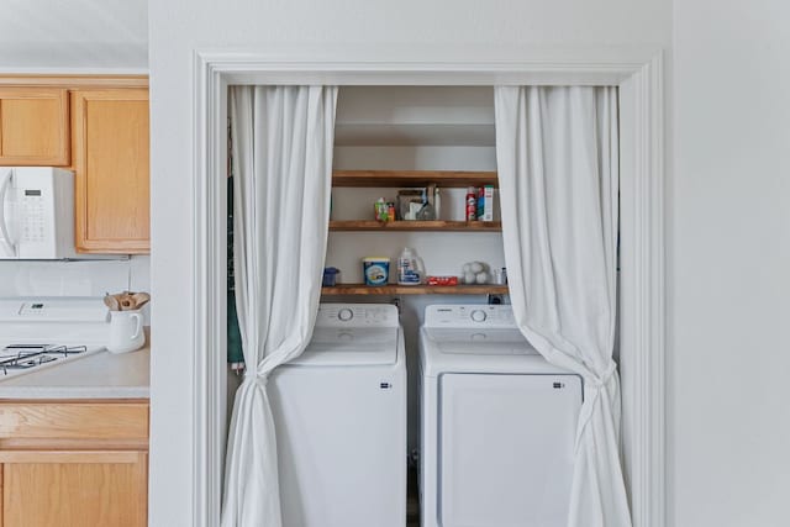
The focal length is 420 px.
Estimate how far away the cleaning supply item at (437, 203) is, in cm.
231.2
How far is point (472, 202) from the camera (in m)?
2.303
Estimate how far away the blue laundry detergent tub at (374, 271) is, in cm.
232.0
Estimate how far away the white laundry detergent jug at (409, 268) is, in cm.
235.9
